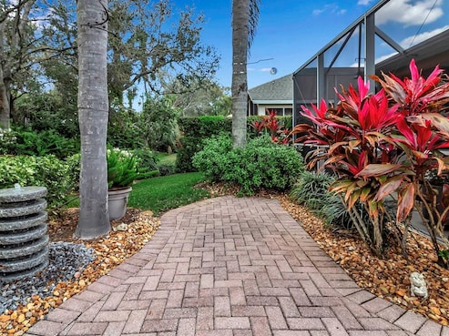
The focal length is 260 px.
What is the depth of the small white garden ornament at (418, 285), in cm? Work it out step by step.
Endpoints: (417, 272), (419, 297)
Real size: about 19.5 cm
Size in the image = sqrt((419 - 417)^2 + (297 - 272)^2) = 25 px
Depth = focal length * real size / size in the image = 260 * 19.5 / 25 = 202.8 cm
